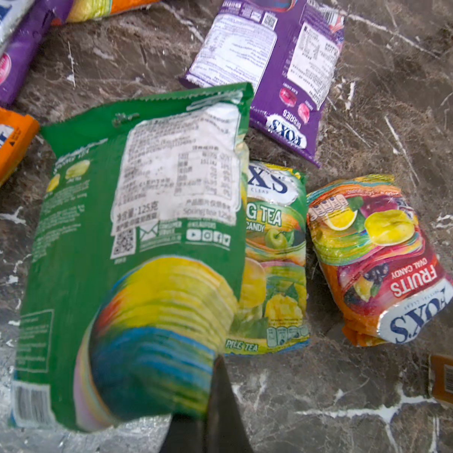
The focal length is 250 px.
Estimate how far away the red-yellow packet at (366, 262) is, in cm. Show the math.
True size ≈ 9.9 cm
Edge pixels: (325, 277), (428, 241)
Apparent size = √((428 − 325)² + (277 − 241)²) = 109 px
Depth = focal length × true size ÷ apparent size = 250 × 9.9 ÷ 109 = 22.7 cm
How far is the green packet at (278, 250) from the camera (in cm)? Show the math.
True size ≈ 13.5 cm
Edge pixels: (265, 352), (289, 168)
Apparent size = √((289 − 265)² + (352 − 168)²) = 186 px
Depth = focal length × true size ÷ apparent size = 250 × 13.5 ÷ 186 = 18.1 cm
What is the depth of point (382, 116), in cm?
30.2
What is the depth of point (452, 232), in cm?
31.1
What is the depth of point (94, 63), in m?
0.20
